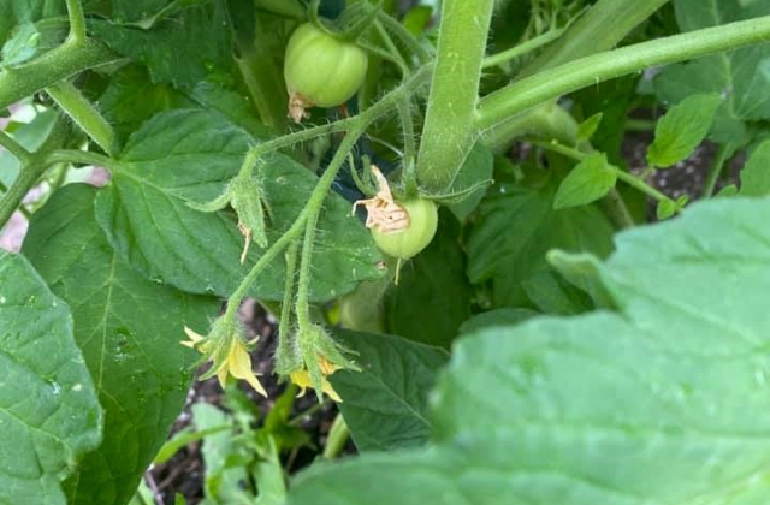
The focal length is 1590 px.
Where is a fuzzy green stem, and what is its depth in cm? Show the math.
Pixel: (321, 182)
Edges: (223, 316), (422, 69)
Size in the image = √((422 − 223)² + (316 − 69)²) = 317 px
Real size ≈ 7.4 cm
Depth = focal length × real size / size in the image = 1590 × 7.4 / 317 = 37.1 cm
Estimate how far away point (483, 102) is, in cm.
36.6
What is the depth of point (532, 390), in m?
0.25
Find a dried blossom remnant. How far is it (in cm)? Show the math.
Pixel: (384, 208)
Edges: (372, 165), (394, 231)
Size in the image = √((394 − 372)² + (231 − 165)²) = 70 px
Real size ≈ 1.6 cm
Depth = focal length × real size / size in the image = 1590 × 1.6 / 70 = 36.3 cm
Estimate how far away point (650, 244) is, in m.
0.27
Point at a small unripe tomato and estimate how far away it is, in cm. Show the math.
Pixel: (323, 67)
Edges: (286, 46), (357, 88)
Size in the image = √((357 − 286)² + (88 − 46)²) = 82 px
Real size ≈ 2.1 cm
Depth = focal length × real size / size in the image = 1590 × 2.1 / 82 = 40.7 cm
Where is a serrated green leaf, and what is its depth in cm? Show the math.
Pixel: (217, 237)
Edges: (113, 174), (380, 271)
Size in the image = √((380 − 113)² + (271 − 174)²) = 284 px
Real size ≈ 6.8 cm
Depth = focal length × real size / size in the image = 1590 × 6.8 / 284 = 38.1 cm
